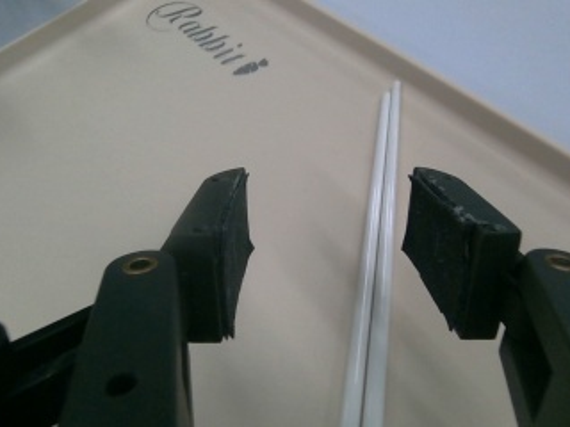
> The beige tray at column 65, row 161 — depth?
0.211 m
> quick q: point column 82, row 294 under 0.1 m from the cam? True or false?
false
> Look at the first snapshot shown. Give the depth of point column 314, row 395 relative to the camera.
0.132 m
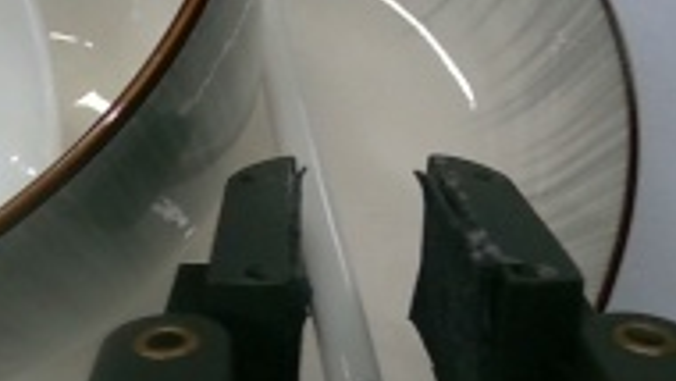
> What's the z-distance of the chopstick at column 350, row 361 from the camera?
0.093 m
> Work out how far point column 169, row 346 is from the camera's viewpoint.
0.075 m
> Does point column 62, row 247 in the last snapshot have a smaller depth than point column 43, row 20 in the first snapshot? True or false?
true
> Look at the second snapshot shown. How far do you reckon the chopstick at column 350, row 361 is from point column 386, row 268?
0.045 m
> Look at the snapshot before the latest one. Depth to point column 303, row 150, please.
0.182 m
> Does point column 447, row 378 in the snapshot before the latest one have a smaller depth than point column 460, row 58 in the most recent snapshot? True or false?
true
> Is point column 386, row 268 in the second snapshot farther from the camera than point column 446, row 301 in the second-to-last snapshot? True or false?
true
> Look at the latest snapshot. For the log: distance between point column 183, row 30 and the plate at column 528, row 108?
0.077 m
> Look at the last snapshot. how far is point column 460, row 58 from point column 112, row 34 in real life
0.066 m
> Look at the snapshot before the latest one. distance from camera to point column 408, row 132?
0.174 m
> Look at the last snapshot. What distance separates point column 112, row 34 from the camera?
0.142 m
